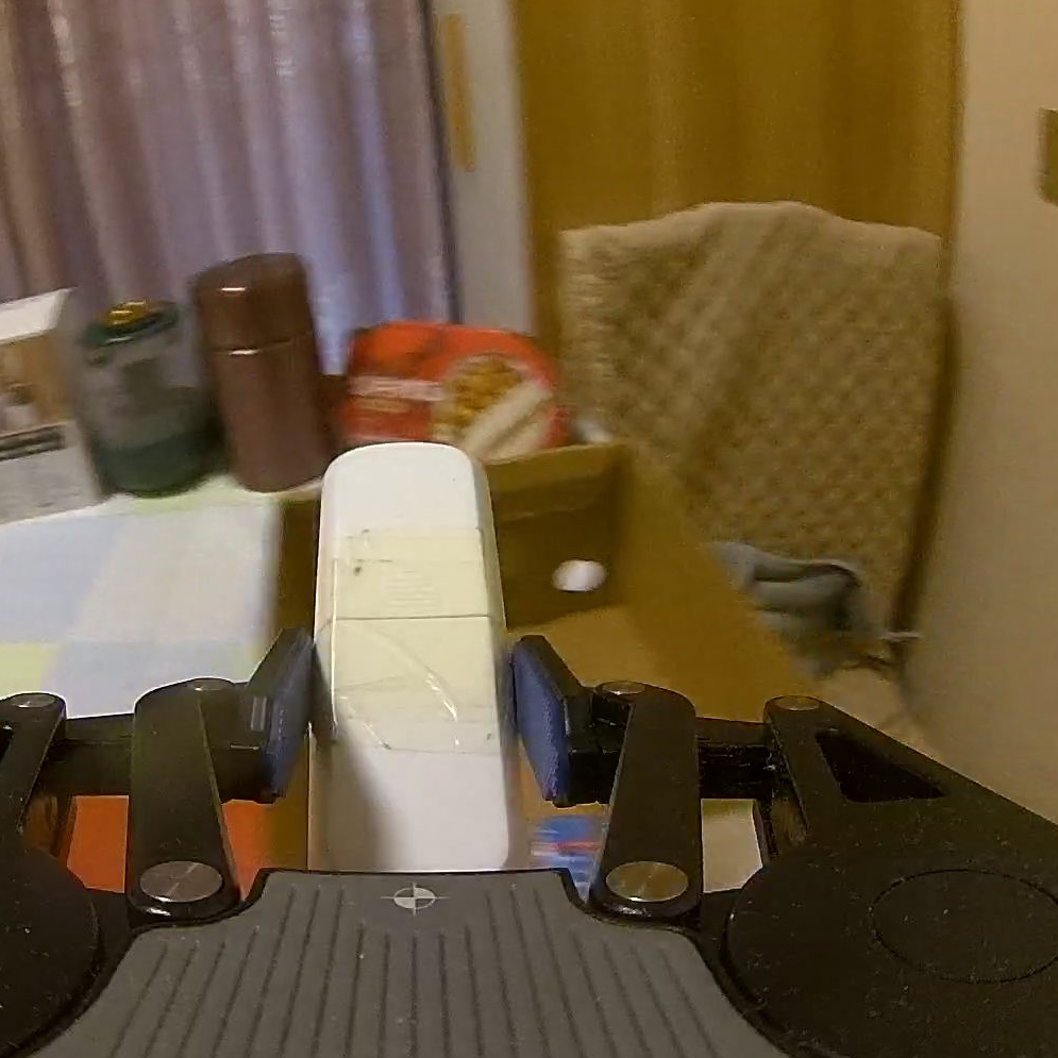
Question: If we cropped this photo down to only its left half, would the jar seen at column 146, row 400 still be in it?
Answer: Yes.

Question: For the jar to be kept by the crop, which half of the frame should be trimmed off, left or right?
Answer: Right.

